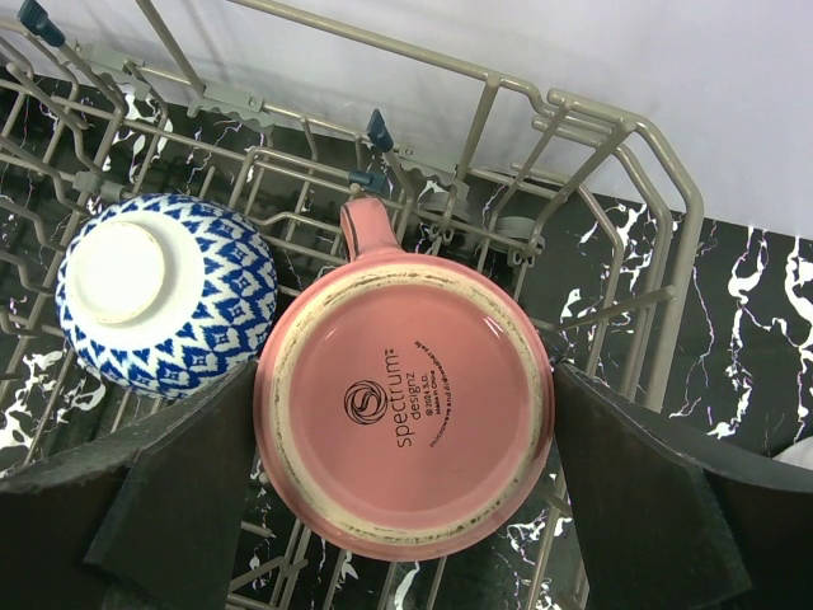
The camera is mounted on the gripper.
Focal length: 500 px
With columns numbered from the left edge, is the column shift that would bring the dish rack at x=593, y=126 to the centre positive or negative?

negative

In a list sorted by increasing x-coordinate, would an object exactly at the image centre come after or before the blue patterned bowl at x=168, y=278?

after

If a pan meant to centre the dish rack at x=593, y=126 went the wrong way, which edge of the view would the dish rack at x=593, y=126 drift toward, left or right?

right

